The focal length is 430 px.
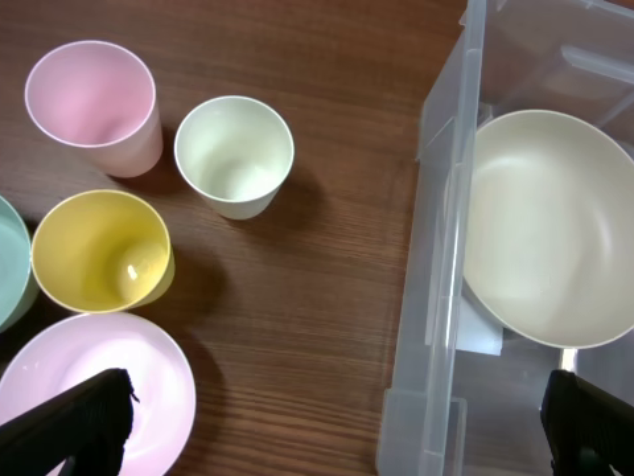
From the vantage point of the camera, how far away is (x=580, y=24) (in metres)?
0.31

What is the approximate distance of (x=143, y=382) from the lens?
1.065 ft

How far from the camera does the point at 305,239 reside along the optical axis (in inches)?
14.46

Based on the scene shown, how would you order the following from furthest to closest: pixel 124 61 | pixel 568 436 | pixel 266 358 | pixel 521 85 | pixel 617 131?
1. pixel 617 131
2. pixel 521 85
3. pixel 266 358
4. pixel 124 61
5. pixel 568 436

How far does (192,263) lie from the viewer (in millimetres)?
350

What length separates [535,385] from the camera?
1.199 feet

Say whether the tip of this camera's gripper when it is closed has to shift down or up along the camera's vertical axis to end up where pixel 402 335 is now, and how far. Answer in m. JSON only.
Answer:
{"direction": "down", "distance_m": 0.045}

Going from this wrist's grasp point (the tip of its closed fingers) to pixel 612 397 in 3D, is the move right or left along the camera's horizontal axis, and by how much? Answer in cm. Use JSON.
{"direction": "right", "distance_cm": 5.0}

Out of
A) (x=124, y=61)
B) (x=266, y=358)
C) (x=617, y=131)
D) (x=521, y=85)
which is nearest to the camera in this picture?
(x=124, y=61)

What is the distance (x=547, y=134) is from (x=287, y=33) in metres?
0.26

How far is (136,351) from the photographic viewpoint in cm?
32.8

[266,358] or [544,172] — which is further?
[544,172]

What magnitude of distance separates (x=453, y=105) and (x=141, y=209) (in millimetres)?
216

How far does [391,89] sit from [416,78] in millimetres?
30

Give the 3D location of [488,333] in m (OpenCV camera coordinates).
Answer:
(0.150, 0.084, 0.368)

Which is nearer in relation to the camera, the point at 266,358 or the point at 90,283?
the point at 90,283

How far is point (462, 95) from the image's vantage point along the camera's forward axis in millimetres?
266

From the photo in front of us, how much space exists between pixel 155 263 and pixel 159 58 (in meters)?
0.18

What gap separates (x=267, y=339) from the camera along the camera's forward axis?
1.131ft

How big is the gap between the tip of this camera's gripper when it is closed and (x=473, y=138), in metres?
0.21

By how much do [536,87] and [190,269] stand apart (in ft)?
1.11

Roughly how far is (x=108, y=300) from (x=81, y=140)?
0.421 ft

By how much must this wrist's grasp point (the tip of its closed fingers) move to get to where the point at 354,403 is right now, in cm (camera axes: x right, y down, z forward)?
(2.6, 9.9, 24.8)

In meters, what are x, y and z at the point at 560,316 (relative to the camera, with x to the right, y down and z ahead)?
(0.212, 0.069, 0.361)

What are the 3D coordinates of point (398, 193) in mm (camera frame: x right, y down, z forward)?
(74, -40, 389)

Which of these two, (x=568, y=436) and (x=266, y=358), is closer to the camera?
(x=568, y=436)

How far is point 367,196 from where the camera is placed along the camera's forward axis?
15.13 inches
